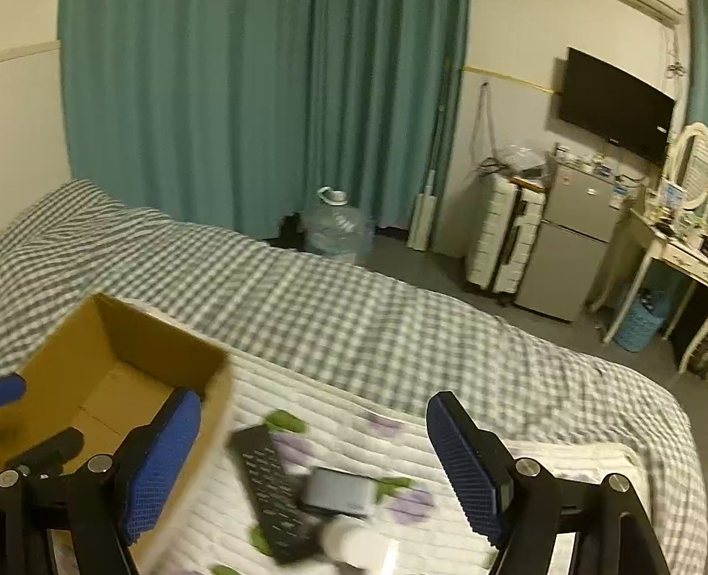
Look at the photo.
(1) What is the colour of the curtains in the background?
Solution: Teal green
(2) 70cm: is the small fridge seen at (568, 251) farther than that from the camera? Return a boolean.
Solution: True
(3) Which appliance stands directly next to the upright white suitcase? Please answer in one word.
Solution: Refrigerator
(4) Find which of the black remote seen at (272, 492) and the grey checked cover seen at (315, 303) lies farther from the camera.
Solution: The grey checked cover
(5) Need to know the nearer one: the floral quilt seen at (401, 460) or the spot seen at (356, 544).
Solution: The spot seen at (356, 544)
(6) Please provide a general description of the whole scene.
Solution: The photograph shows a bedroom viewed from above a bed, with gripper fingers visible along the lower edge. An open cardboard box, a remote control and a few small objects rest on the bed. Curtains, a suitcase, a refrigerator, a wall-mounted television and a dressing table are visible in the background.
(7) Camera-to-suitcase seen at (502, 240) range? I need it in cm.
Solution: 161cm
